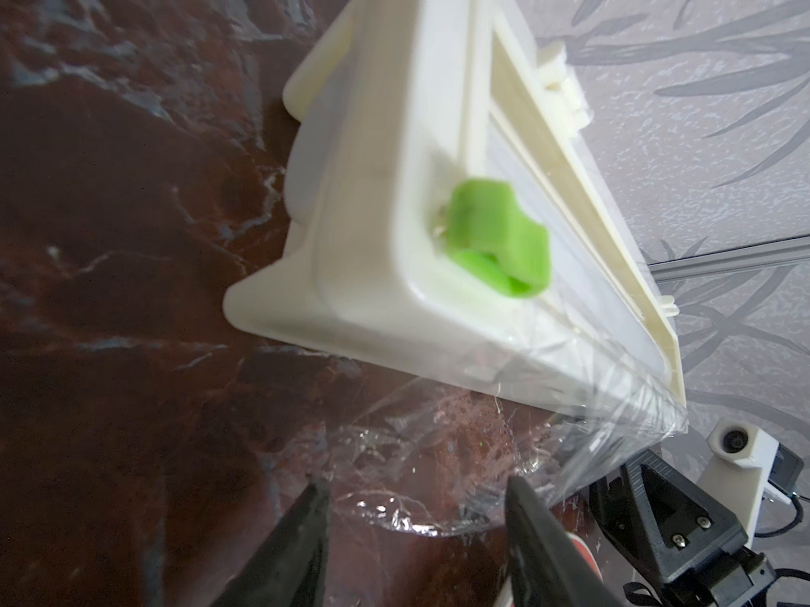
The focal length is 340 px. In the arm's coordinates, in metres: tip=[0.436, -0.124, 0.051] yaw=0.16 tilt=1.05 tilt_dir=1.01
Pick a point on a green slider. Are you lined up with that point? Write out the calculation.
Green slider: at (495, 239)
Spot straight below the gripper: (335, 474)
Error right in the image: about -0.039 m, after correcting for the viewing angle (in raw pixels, the point is right of the landing spot)
Error up in the image: about 0.045 m
Image right, in the arm's axes = (cos(yaw), sin(yaw)) = (cos(0.16), sin(0.16)) = (0.987, 0.159)
Image up, in the arm's axes = (-sin(yaw), cos(yaw)) = (-0.159, 0.987)
Move = error right * image right + error up * image up = -0.039 * (0.987, 0.159) + 0.045 * (-0.159, 0.987) = (-0.046, 0.038) m
New position = tip + move = (0.436, -0.124) + (-0.046, 0.038) = (0.390, -0.086) m
Length of the move = sqrt((-0.046)^2 + 0.038^2) = 0.060 m
Lined up (within 0.02 m)? 0.060 >= 0.02, so no
